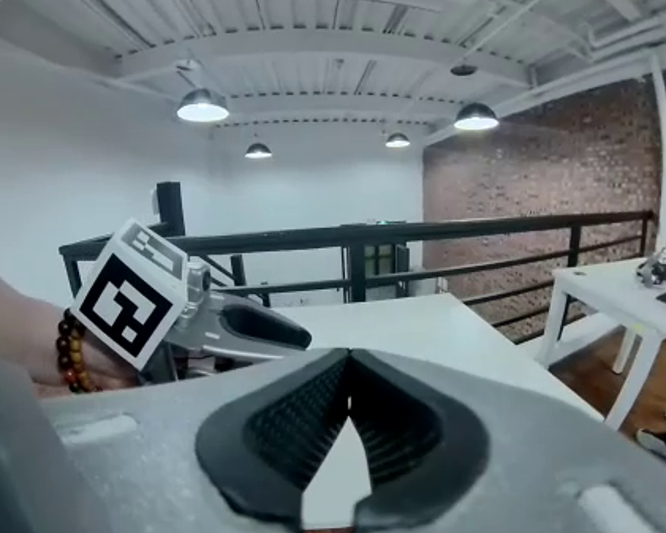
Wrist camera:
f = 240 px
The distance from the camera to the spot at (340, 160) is 219 inches.
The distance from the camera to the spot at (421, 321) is 26 inches.
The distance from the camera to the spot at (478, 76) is 105 inches.
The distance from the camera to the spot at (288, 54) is 77 inches.
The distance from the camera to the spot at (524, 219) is 38 inches.
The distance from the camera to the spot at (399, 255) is 292 inches.
